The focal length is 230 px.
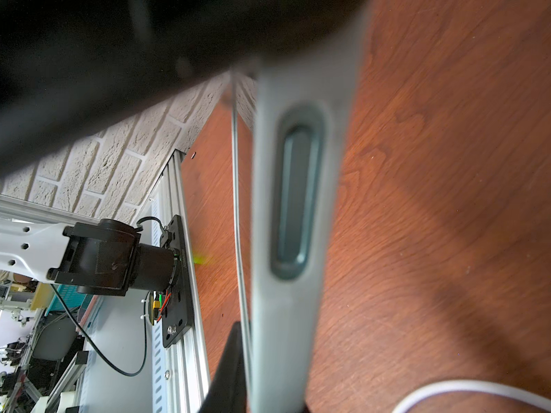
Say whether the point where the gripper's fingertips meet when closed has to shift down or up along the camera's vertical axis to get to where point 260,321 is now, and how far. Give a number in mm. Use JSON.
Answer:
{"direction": "up", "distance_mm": 28}

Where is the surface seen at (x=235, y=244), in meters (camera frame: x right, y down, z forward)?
(-0.051, 0.044, 0.287)

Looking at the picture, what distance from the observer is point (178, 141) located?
1.811 ft

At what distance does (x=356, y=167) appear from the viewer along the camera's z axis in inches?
7.93

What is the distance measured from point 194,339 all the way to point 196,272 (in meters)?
0.082

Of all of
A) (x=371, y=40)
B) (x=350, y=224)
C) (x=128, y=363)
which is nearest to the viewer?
(x=350, y=224)

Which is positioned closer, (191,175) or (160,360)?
(160,360)

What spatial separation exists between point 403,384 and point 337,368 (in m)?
0.041

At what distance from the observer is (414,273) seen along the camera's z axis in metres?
0.153

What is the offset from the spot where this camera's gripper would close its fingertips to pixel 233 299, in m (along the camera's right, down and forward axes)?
(-0.041, 0.050, 0.166)

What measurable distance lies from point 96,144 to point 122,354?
1.372 ft

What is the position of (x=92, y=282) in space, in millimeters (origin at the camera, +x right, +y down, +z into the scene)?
(-220, 85, 261)

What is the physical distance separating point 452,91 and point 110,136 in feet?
1.945

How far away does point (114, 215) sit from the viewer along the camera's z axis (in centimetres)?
61.8

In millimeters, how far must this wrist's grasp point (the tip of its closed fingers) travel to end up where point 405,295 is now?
104

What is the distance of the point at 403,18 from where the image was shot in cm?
21.0

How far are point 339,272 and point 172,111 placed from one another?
1.622 ft

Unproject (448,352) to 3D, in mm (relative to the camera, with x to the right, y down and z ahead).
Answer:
(90, 72, 132)

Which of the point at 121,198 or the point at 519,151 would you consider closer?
the point at 519,151

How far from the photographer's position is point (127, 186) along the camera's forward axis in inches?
22.75

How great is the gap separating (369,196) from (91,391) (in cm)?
69.6

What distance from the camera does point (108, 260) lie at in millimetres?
277

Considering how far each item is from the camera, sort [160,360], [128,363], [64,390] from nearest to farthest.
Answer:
[160,360] → [128,363] → [64,390]

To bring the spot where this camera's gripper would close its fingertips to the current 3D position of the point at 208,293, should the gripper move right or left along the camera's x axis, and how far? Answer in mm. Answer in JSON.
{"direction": "left", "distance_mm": 80}

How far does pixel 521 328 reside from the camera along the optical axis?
0.119 meters

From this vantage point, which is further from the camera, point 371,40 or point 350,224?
point 371,40

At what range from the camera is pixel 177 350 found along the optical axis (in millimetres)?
304
